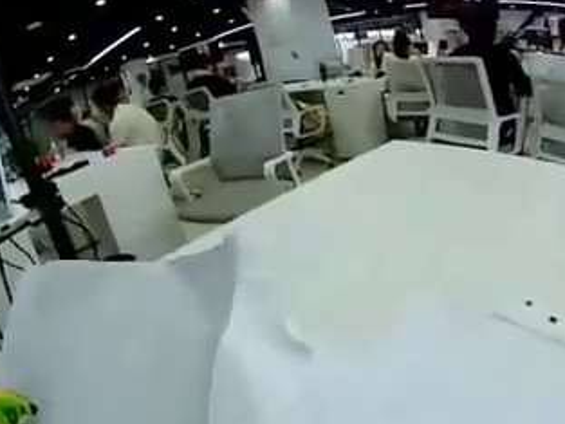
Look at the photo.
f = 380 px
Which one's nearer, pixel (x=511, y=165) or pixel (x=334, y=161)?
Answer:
Pixel (x=511, y=165)
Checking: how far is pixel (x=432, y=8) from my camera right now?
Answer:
Approx. 2.37 m
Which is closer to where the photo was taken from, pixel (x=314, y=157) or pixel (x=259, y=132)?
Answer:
Pixel (x=259, y=132)
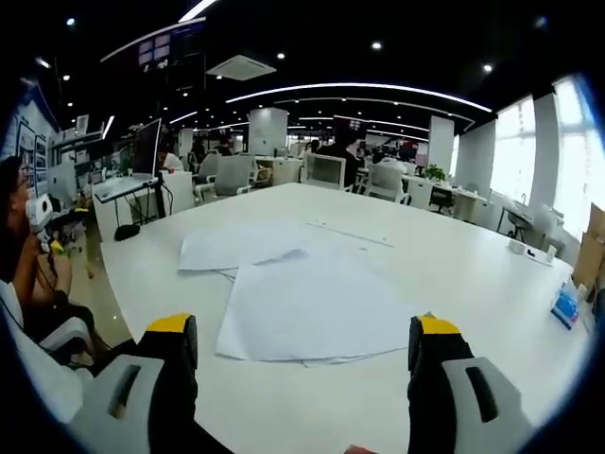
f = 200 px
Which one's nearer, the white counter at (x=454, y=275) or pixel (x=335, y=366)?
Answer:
Pixel (x=335, y=366)
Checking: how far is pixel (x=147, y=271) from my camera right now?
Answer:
Approx. 0.33 m
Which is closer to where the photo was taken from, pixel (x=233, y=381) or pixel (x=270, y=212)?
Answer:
Pixel (x=233, y=381)
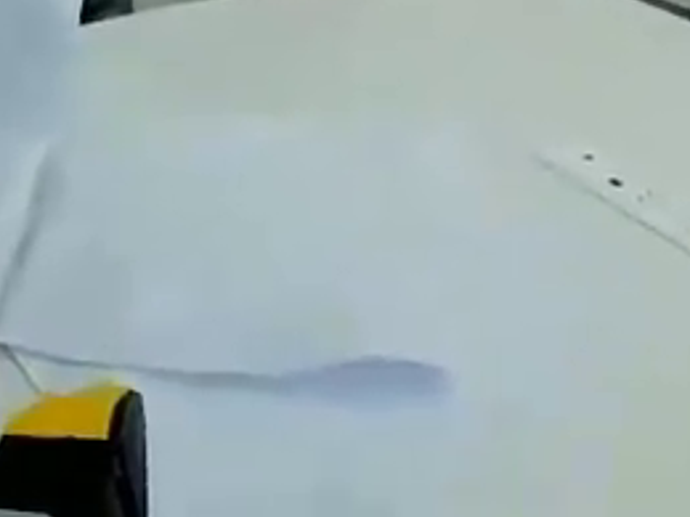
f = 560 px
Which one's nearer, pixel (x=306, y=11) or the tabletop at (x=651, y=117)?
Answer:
The tabletop at (x=651, y=117)
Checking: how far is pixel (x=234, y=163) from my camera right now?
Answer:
Approx. 0.36 m
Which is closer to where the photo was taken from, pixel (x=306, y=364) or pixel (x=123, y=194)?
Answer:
Pixel (x=306, y=364)
